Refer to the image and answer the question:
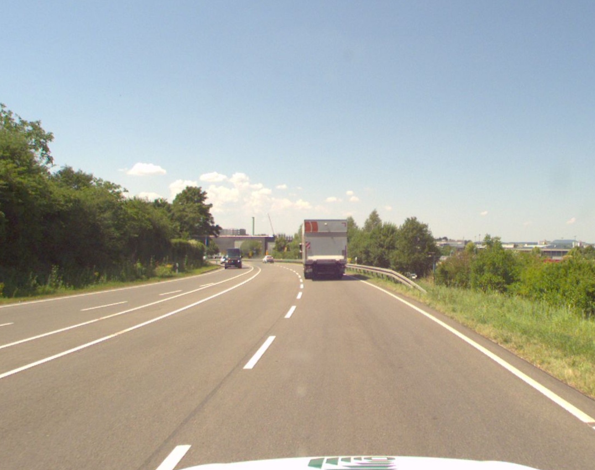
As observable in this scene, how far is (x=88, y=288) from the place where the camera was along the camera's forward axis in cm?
2731

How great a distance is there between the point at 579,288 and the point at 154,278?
2752 cm

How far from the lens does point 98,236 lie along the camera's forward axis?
37.2m

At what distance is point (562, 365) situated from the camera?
22.5ft

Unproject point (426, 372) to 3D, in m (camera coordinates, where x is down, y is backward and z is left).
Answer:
(1.79, -6.86, -1.71)

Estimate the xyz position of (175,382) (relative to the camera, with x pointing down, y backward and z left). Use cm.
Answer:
(179, -667, 147)

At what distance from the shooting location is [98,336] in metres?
10.9

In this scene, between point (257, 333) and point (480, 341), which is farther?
point (257, 333)

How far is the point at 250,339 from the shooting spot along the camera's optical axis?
33.1ft

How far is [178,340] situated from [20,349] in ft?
8.60

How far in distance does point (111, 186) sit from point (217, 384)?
36493 mm

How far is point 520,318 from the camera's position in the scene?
1186 centimetres

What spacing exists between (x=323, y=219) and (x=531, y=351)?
2351cm

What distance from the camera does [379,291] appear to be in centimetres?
2269

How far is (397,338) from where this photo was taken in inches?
383

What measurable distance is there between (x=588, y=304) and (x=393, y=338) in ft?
71.8

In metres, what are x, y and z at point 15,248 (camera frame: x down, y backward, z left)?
(0.76, -29.82, 14.68)

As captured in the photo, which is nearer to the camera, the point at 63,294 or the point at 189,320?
the point at 189,320

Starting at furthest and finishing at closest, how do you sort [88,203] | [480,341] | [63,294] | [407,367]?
[88,203] > [63,294] > [480,341] > [407,367]

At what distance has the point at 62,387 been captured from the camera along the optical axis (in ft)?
21.6

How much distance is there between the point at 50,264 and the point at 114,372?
28.2m

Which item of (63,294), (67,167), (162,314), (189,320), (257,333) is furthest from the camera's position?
(67,167)

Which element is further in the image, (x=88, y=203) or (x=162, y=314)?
(x=88, y=203)
